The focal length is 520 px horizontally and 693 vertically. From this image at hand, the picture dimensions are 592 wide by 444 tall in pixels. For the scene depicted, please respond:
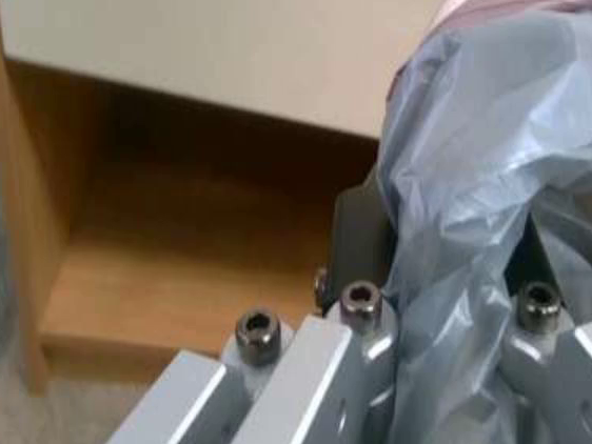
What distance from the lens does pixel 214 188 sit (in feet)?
2.04

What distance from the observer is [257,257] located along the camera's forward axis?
22.57 inches

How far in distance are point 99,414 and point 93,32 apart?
0.985 feet

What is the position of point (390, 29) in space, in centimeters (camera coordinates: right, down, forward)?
(6.1, -9.3, 32.2)

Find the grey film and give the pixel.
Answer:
[456,235]

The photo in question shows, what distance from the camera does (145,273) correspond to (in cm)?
53.6

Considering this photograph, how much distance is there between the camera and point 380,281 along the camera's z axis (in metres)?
0.11

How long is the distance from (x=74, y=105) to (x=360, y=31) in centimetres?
29.1

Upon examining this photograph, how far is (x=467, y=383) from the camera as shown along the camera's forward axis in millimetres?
94

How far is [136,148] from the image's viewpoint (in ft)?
2.07

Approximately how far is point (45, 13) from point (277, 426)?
0.31 metres

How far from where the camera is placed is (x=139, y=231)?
563 mm

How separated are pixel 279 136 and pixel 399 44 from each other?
0.38 m

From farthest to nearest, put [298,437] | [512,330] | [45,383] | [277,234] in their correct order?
[277,234] > [45,383] > [512,330] > [298,437]

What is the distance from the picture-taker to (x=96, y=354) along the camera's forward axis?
0.52m

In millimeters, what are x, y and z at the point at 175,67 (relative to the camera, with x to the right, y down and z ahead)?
(-76, -75, 341)

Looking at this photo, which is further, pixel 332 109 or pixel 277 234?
pixel 277 234

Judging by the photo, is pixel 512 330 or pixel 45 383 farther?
pixel 45 383
